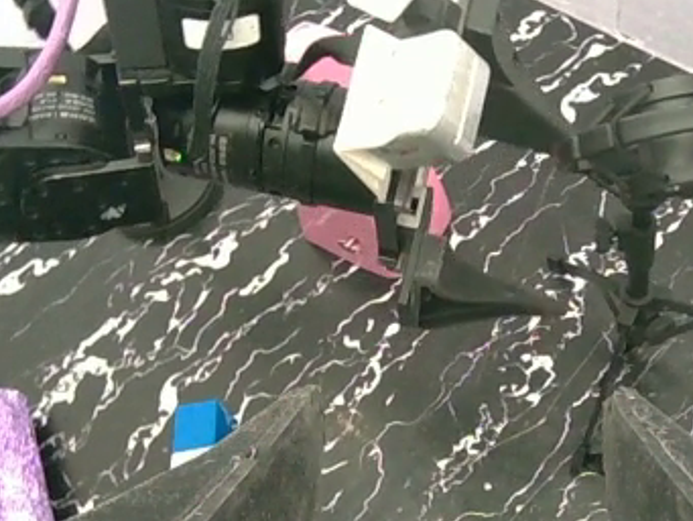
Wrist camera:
Input: Verify: the spot at [232, 306] has smaller depth from the camera than the spot at [381, 76].
Output: No.
Input: How far are the spot at [641, 125] and the spot at [37, 180] from each other (cm)? Tell me briefly.
Output: Just about 24.5 cm.
Input: Tell which is farther away: the spot at [124, 334] or the spot at [37, 180]. Tell me briefly.
Output: The spot at [124, 334] is the more distant one.
Input: I'm wondering how far the spot at [124, 334] is from the spot at [232, 306]. [cm] Tell me briefly.
Output: Around 9.5 cm, point to point.
Input: Pick the nearer of the spot at [84, 395] and the spot at [248, 517]. Tell me briefly.
Output: The spot at [248, 517] is closest.
Input: How far is the spot at [84, 395] to the spot at [381, 76] (cm)? Tell me briefly.
Output: My estimate is 48.4 cm.
Input: Compute the depth of the spot at [641, 125] in camera coordinates. [cm] Tell me briefly.
Output: Maybe 30.0 cm.
